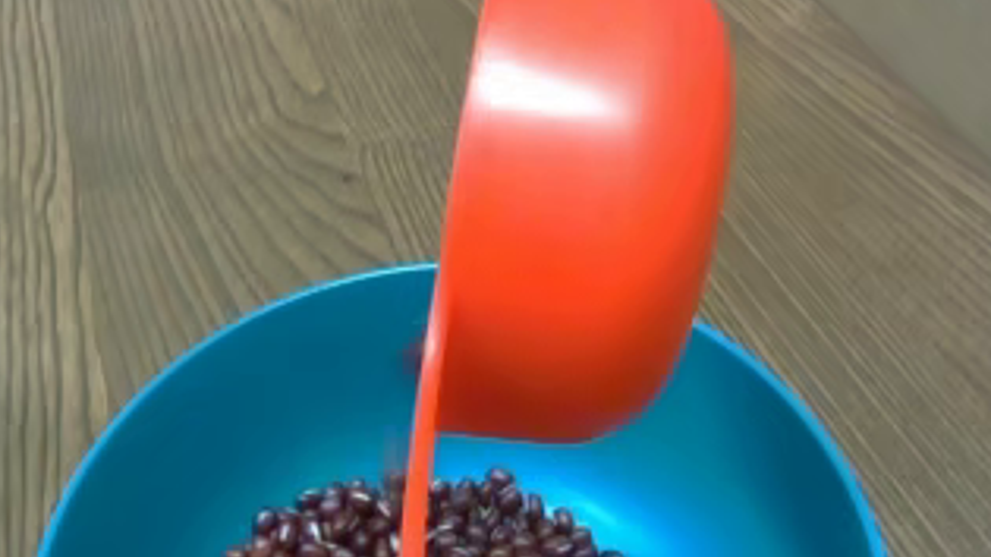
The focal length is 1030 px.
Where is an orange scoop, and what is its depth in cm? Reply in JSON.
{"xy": [599, 114], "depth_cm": 10.1}
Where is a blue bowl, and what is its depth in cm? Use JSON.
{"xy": [715, 492], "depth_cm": 24.7}
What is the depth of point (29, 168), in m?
0.46
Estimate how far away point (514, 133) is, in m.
0.10
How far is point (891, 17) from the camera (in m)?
0.47
